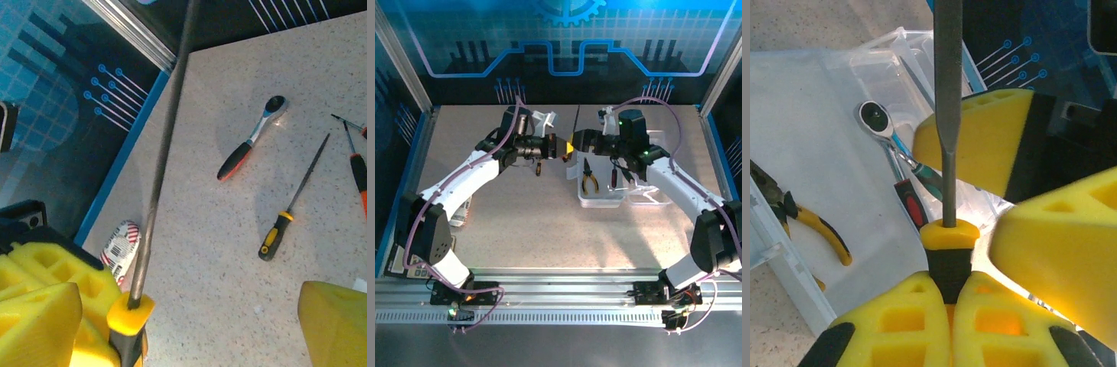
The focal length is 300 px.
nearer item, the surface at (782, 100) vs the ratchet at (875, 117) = The ratchet at (875, 117).
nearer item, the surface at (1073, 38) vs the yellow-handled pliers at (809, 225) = The yellow-handled pliers at (809, 225).
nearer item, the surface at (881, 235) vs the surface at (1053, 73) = The surface at (881, 235).
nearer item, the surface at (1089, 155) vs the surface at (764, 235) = The surface at (1089, 155).
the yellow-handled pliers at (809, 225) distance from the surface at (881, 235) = 3.6 inches.
